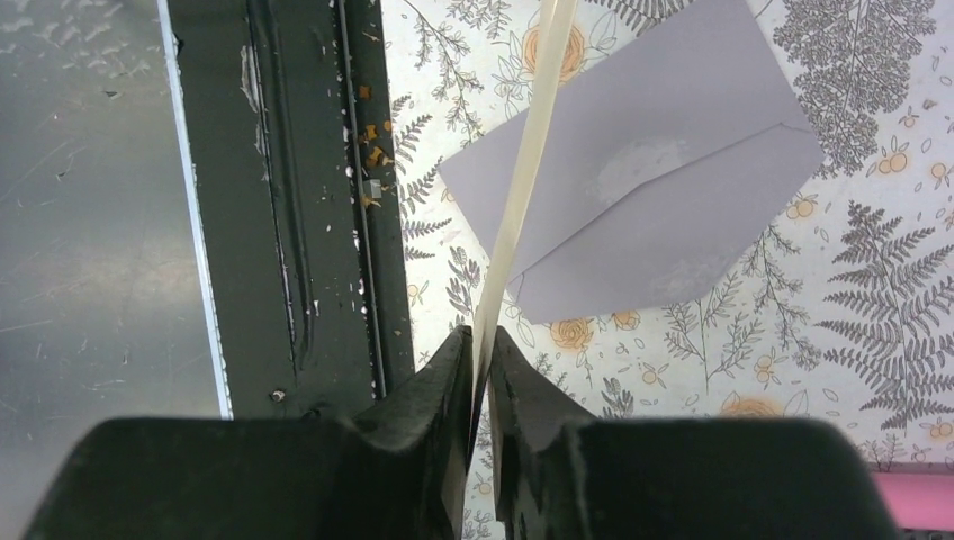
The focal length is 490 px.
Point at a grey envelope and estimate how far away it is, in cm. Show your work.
Location: (684, 152)
Opposite edges: (514, 267), (790, 89)
Apparent size = √((790 − 514)² + (267 − 89)²) = 328 px
Physical size ≈ 20.9 cm
Depth = focal length × physical size ÷ apparent size = 490 × 20.9 ÷ 328 = 31.2 cm
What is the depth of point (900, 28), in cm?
29.3
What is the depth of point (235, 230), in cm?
35.7
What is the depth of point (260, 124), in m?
0.344
